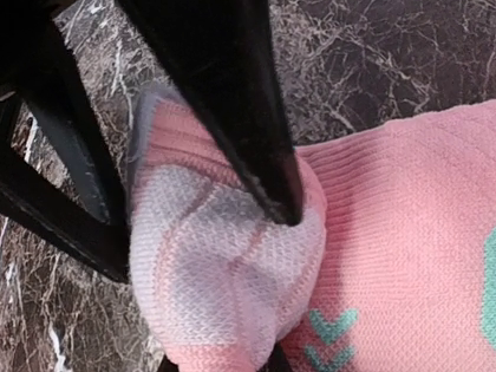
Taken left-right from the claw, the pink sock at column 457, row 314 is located 2 inches right.
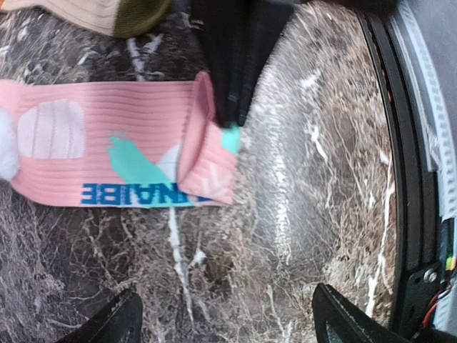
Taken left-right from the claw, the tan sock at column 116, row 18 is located 3 inches left.
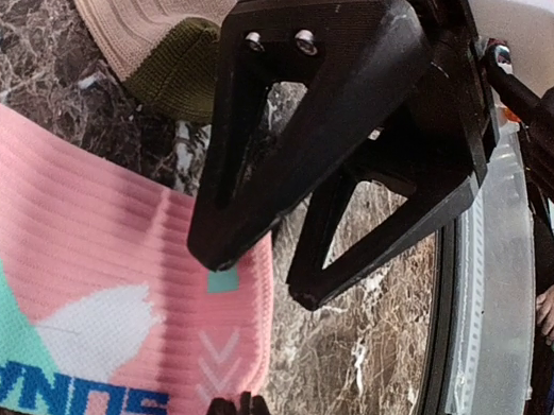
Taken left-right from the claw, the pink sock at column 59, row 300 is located 2 inches left.
